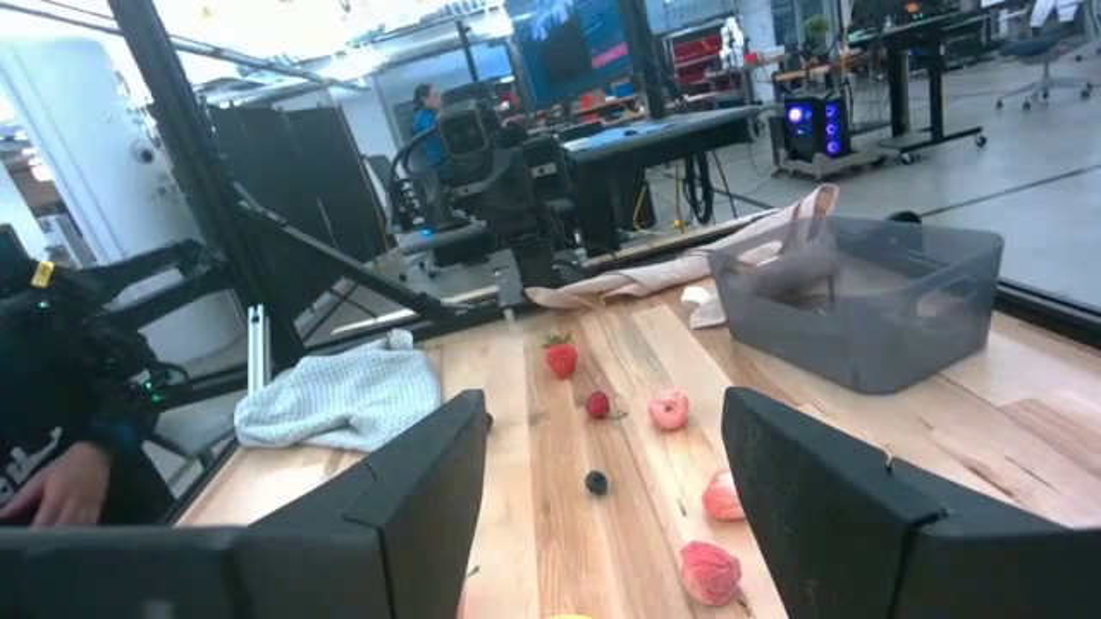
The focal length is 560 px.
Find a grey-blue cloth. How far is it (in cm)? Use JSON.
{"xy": [341, 403], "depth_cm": 59.8}
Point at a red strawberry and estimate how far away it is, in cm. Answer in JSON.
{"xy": [559, 349], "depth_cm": 55.5}
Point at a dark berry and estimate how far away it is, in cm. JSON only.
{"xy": [594, 480], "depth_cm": 37.6}
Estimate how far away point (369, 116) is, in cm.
461.7
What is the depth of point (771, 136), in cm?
497.9
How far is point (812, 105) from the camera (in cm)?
440.3
